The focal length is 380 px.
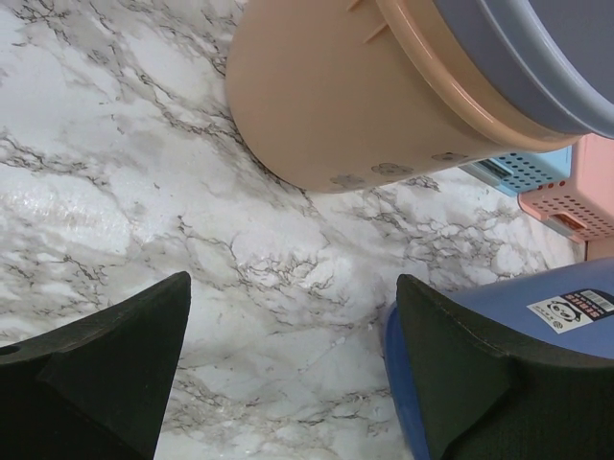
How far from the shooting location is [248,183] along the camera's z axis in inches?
14.65

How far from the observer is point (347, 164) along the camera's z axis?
28.6cm

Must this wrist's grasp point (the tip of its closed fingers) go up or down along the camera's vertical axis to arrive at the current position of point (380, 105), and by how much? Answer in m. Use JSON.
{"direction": "up", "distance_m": 0.091}

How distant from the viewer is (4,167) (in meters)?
0.276

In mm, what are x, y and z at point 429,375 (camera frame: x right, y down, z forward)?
(35, 41, 110)

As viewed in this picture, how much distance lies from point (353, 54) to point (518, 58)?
0.085 meters

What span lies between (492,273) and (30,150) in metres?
0.561

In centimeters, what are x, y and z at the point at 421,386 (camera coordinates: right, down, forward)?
(3.5, 4.8, 11.8)

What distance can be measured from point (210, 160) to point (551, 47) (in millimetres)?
284

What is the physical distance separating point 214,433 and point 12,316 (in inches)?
7.35

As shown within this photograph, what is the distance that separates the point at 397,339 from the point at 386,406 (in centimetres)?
8.8

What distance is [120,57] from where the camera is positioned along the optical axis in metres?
0.324

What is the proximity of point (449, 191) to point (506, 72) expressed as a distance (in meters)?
0.380

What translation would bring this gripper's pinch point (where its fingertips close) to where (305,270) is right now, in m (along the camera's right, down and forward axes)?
(0.002, 0.019, 0.245)

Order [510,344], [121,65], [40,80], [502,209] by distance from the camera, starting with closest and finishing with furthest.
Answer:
[510,344]
[40,80]
[121,65]
[502,209]

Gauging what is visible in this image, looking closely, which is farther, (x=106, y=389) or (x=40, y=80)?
(x=40, y=80)

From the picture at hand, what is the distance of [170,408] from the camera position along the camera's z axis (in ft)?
1.039

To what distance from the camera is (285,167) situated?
0.340 meters

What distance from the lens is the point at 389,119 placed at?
0.217 metres

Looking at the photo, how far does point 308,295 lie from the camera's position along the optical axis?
0.393m

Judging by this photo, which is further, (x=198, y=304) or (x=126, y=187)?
(x=198, y=304)

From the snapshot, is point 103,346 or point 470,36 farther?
point 470,36

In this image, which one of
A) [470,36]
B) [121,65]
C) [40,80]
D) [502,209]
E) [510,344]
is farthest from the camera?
[502,209]

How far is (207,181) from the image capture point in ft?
1.154

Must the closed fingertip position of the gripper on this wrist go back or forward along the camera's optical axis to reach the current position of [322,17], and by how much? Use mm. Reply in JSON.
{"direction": "forward", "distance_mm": 53}

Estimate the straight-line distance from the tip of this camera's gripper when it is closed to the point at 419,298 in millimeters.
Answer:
51

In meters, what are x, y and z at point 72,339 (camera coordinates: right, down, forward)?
(-0.053, 0.023, 0.083)
